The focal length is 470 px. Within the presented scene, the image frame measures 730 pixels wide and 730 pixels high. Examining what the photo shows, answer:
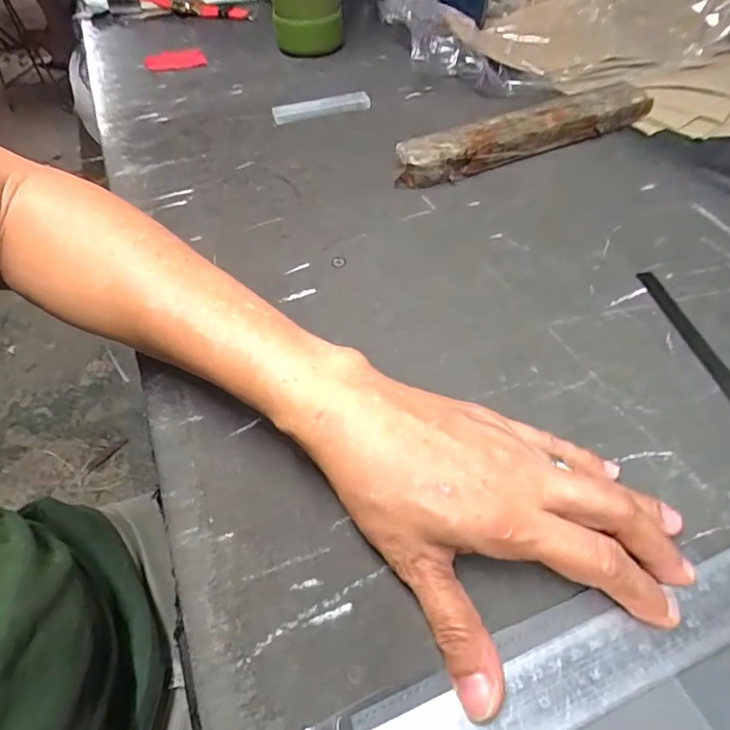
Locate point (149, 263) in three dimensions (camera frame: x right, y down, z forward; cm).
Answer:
(-11.4, -5.4, 24.9)

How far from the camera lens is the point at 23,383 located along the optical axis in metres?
1.46

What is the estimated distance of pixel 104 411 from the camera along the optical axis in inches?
53.25

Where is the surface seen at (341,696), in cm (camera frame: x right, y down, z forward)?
(-1.0, 13.9, 19.8)

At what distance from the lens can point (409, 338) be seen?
12.74 inches

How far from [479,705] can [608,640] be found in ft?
0.21

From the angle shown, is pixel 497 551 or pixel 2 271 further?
pixel 2 271

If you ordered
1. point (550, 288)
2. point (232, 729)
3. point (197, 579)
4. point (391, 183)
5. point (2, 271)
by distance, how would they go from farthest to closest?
1. point (391, 183)
2. point (550, 288)
3. point (2, 271)
4. point (197, 579)
5. point (232, 729)

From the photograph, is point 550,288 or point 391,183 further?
point 391,183

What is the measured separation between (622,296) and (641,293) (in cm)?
1.5

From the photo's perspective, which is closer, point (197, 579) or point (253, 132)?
point (197, 579)

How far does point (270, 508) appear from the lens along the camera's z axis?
0.823 feet

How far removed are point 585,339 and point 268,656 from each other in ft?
0.87

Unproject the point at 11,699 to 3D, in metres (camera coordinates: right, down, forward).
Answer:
(-0.172, 0.163, 0.230)

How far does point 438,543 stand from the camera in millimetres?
200

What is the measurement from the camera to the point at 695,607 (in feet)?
0.69

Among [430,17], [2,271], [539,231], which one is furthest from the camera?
[430,17]

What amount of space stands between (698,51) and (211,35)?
0.71 meters

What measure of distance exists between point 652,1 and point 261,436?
94.6 cm

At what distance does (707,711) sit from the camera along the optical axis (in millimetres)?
188

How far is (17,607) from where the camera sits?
9.91 inches

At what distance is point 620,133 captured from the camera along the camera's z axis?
48.3cm

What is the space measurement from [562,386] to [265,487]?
19.0 cm
